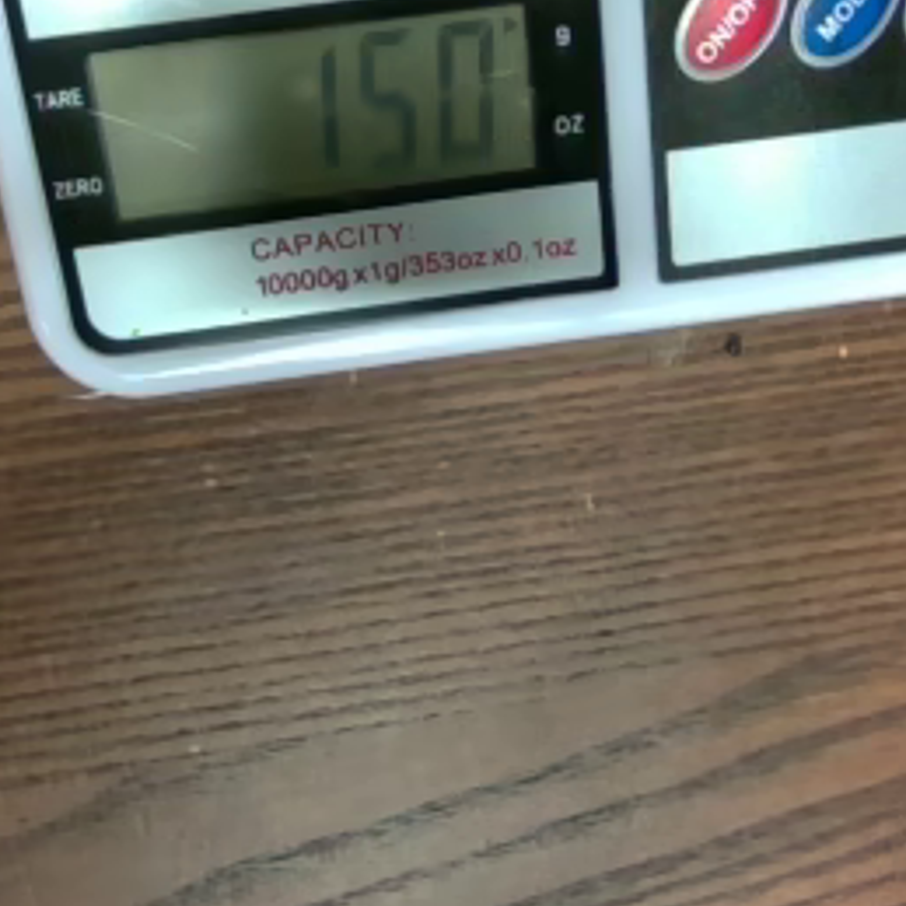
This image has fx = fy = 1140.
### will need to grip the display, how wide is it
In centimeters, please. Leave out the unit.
2

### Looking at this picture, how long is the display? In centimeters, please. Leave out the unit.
5

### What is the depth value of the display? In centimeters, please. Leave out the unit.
14

